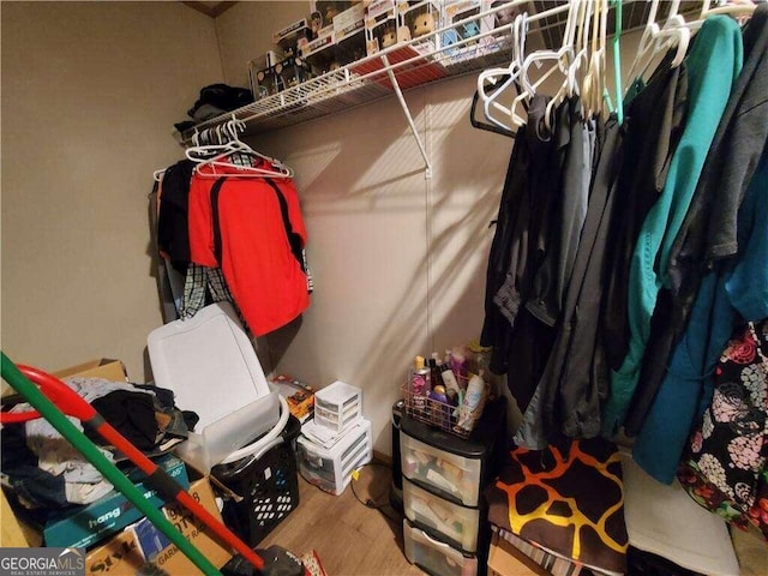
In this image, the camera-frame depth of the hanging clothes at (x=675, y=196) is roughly 56.1 cm.
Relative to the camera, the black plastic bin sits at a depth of 112.4 cm.
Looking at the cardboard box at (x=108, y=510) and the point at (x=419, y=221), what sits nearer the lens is the cardboard box at (x=108, y=510).
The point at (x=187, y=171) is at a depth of 118.9 cm.
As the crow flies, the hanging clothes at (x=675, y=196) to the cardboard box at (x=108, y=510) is 125.4 cm.
